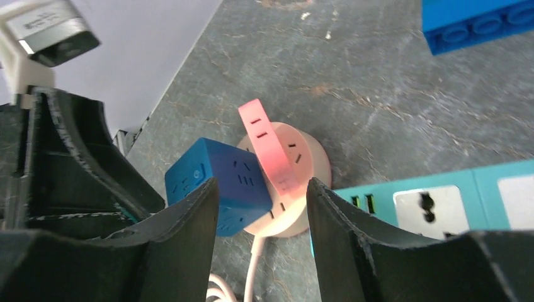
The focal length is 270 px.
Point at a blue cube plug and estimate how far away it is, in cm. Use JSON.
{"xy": [212, 160], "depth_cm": 19.9}
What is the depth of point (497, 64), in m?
0.171
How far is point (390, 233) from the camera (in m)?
0.075
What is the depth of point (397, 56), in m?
0.215
